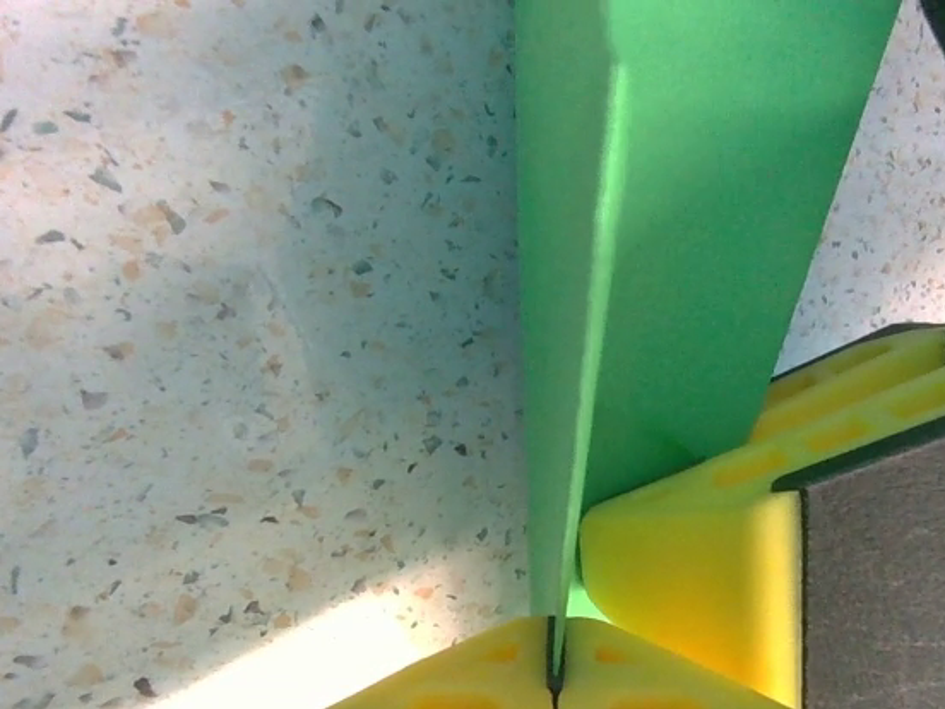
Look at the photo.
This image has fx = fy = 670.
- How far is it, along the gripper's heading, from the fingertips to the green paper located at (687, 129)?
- To be level with the green paper located at (687, 129), the gripper must still advance 1.7 in.
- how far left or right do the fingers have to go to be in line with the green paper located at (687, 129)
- Lining my fingers up with the green paper located at (687, 129) takes a sideways move of 0.8 in to the right.
